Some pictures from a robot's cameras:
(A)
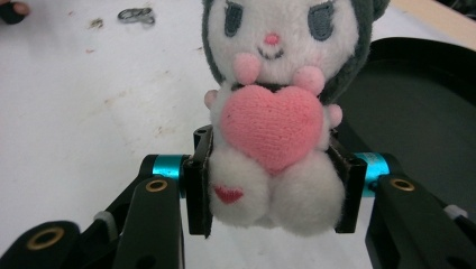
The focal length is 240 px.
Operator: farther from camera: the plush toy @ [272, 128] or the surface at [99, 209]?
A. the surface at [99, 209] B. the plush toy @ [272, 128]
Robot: A.
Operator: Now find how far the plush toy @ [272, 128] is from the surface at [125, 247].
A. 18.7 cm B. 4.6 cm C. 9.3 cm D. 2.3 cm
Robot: B.
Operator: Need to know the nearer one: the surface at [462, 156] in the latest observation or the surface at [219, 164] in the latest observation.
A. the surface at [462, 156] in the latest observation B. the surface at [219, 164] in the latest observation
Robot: B.
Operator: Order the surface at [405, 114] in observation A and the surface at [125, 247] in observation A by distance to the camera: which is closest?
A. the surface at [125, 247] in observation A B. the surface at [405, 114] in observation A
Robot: A.
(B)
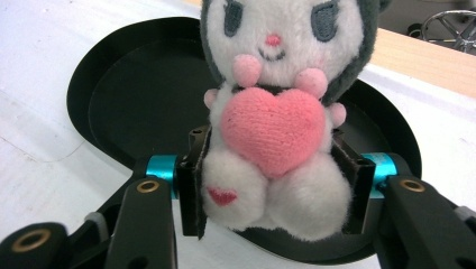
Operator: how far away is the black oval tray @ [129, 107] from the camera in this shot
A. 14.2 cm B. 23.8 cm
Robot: B.
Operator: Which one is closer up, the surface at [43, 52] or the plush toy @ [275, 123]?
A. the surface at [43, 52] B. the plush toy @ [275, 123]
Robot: B.
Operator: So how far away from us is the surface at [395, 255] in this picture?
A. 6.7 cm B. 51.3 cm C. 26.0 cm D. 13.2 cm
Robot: A.
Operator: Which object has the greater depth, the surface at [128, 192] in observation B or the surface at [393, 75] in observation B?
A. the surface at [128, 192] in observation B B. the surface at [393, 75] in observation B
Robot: B.
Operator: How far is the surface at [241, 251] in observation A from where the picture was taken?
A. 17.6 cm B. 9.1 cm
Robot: A.
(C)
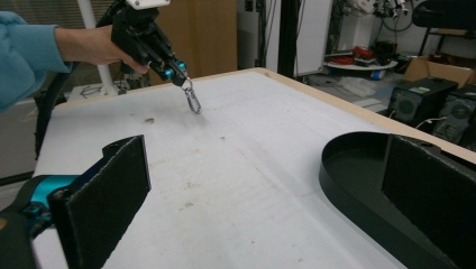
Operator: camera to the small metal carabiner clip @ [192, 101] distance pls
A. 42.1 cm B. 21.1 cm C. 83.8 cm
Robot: A.
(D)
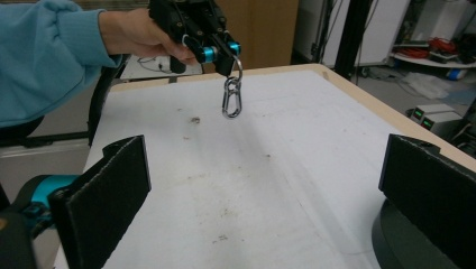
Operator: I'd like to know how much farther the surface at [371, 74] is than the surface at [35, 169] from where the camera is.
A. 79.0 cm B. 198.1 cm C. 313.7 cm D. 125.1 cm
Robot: D.
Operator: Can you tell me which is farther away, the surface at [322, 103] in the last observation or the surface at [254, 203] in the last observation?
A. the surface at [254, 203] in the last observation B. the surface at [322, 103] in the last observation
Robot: B.
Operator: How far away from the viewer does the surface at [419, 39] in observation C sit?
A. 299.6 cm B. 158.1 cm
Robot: A.
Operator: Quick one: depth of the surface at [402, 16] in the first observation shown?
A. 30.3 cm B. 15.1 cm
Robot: A.
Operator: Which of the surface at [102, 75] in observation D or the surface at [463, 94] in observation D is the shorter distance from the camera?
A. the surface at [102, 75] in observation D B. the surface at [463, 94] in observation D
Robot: A.
